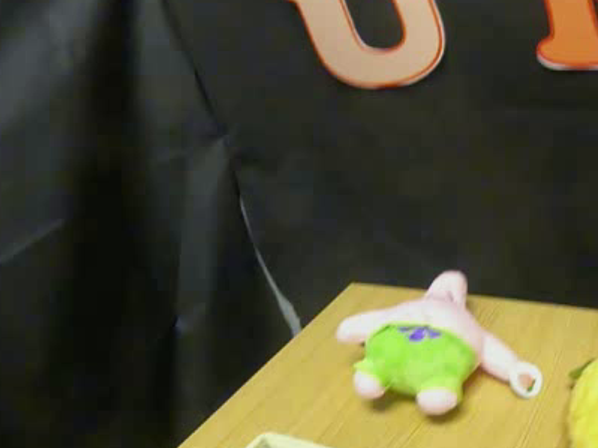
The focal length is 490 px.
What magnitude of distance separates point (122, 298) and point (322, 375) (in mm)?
530

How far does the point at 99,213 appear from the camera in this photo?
1.018m

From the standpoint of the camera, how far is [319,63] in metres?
0.989

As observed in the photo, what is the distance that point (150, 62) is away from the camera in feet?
3.678

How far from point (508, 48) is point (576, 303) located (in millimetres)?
535

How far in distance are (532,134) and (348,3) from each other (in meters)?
0.454

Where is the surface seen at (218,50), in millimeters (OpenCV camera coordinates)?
(-202, -501, 1139)

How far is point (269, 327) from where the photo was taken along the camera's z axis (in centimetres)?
134.3

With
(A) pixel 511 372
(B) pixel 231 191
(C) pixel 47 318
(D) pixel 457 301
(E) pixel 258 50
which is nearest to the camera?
(A) pixel 511 372

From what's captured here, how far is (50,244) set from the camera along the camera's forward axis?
3.032ft

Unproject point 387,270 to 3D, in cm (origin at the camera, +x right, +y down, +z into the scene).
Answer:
(20.0, 11.8, 110.0)

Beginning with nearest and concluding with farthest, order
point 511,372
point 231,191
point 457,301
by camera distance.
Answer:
point 511,372, point 457,301, point 231,191

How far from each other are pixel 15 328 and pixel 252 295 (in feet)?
2.100

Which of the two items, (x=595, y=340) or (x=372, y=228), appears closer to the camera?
(x=595, y=340)

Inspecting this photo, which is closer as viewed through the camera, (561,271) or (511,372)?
(511,372)

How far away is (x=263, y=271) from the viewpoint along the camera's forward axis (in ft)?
4.370

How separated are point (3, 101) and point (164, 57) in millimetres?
417

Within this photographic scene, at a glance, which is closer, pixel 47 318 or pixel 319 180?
pixel 47 318

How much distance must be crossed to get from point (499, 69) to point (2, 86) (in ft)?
3.106

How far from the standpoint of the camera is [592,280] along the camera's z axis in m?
0.755

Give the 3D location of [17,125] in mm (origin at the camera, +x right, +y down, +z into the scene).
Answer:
(-577, -274, 891)

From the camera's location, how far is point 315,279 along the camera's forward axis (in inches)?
49.86

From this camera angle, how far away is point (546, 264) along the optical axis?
2.673ft
